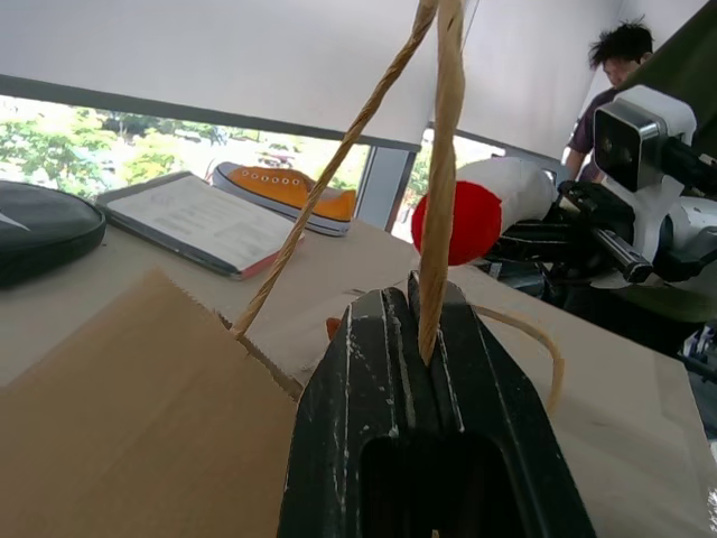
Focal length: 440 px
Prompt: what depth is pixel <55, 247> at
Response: The depth is 15.7 in.

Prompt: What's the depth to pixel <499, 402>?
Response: I'd estimate 2.3 in.

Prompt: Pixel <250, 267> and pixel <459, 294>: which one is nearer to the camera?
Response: Going with pixel <459, 294>.

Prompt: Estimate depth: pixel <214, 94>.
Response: I'd estimate 32.5 in.

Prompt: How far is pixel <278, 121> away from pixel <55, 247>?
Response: It comes to 25.7 in.

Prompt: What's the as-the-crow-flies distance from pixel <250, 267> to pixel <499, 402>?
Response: My estimate is 18.1 in.

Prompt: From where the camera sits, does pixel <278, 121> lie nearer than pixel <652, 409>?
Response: no

